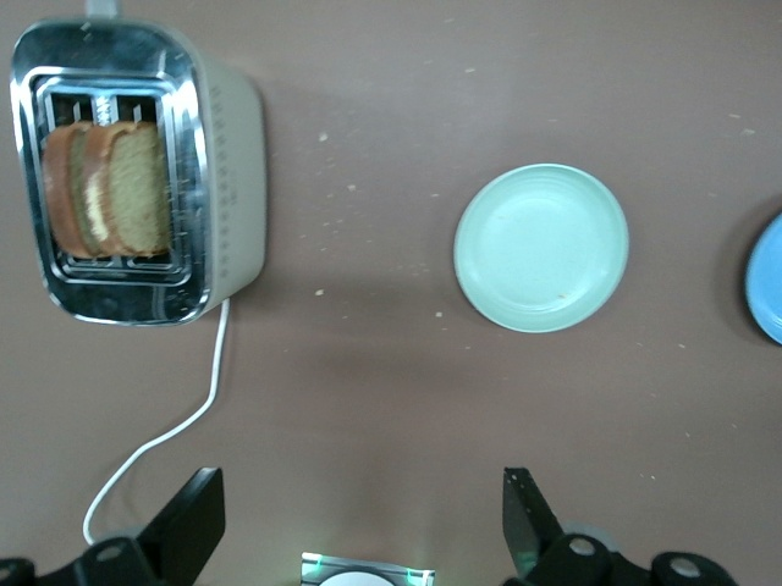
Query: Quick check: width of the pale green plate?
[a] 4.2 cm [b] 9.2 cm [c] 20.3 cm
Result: [c]
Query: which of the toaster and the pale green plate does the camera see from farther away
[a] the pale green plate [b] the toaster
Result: [a]
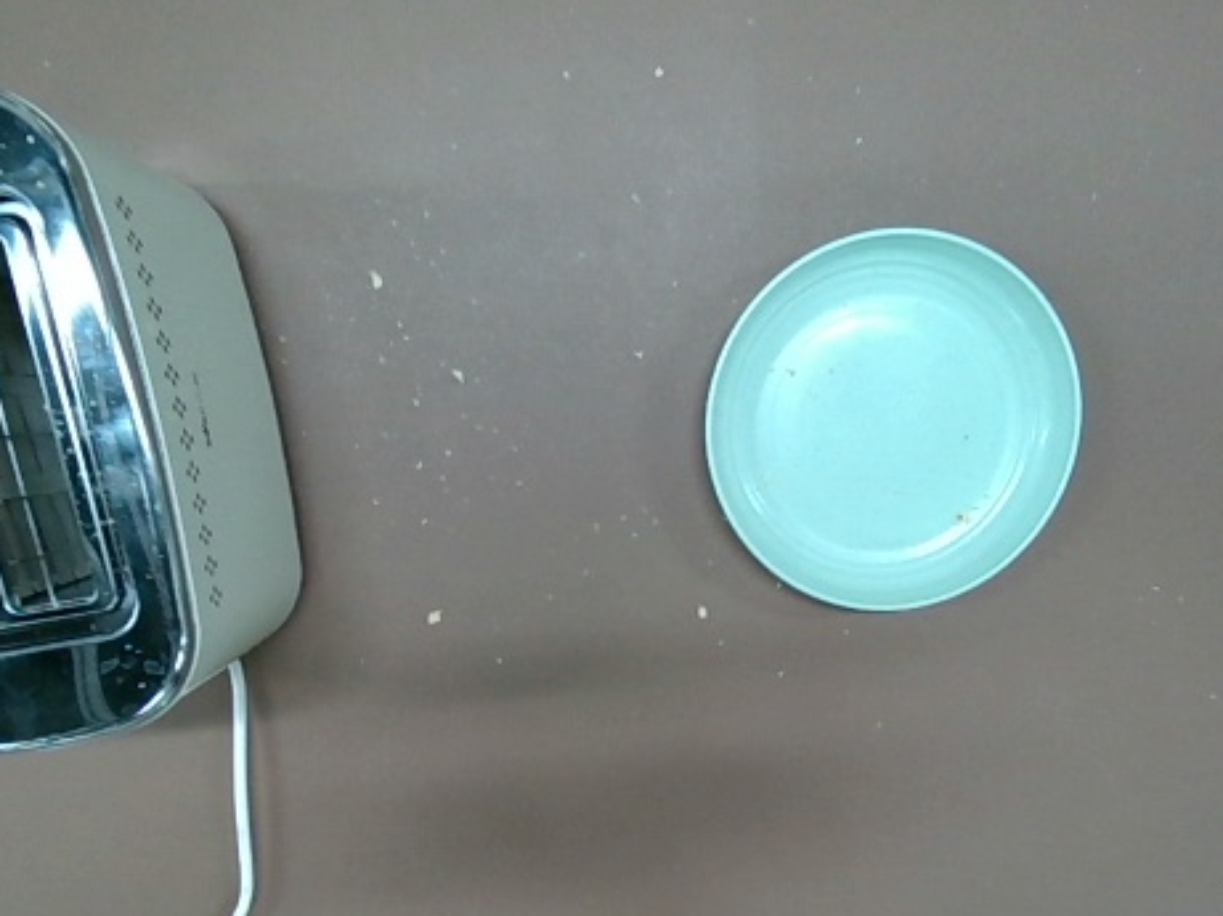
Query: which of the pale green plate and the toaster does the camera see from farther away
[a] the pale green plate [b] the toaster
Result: [a]
